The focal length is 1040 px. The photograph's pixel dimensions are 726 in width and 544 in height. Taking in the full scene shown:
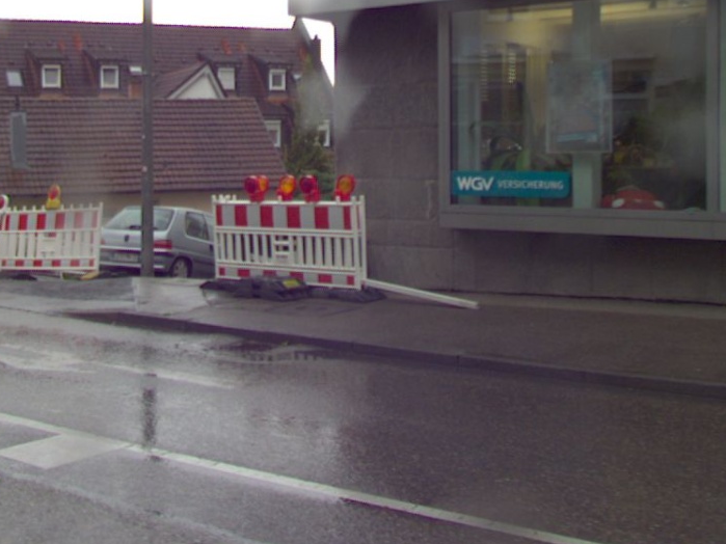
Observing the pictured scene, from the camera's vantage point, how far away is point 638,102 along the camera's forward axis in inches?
402

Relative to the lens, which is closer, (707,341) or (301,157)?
(707,341)

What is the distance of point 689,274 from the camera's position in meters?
10.5

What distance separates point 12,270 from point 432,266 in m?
7.12

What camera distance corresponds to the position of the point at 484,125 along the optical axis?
37.5 ft

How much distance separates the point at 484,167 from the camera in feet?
38.2

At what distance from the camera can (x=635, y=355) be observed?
35.1ft

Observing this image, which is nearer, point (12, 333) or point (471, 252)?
point (471, 252)

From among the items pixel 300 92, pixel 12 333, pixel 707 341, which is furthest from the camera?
pixel 300 92

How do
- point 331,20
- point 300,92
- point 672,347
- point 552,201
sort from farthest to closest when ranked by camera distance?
point 300,92 → point 331,20 → point 552,201 → point 672,347

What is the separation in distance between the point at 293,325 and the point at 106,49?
4339 cm

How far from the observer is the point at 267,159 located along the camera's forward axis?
34.9 m

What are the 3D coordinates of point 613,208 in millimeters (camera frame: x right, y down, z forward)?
(2437, -640, 10857)

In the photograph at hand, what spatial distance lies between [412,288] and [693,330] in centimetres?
295

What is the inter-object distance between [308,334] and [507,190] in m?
2.73

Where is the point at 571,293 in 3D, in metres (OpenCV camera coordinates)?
(2.06, 0.18, 11.10)

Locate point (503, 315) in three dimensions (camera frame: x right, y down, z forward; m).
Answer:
(1.34, 0.40, 10.69)

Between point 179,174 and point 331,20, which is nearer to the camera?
point 331,20

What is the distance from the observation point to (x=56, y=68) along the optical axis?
46.6 metres

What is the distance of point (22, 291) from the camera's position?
44.0 ft

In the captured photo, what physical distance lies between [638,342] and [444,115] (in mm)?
3276

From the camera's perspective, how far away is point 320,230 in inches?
456

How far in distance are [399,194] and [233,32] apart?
44.8 meters
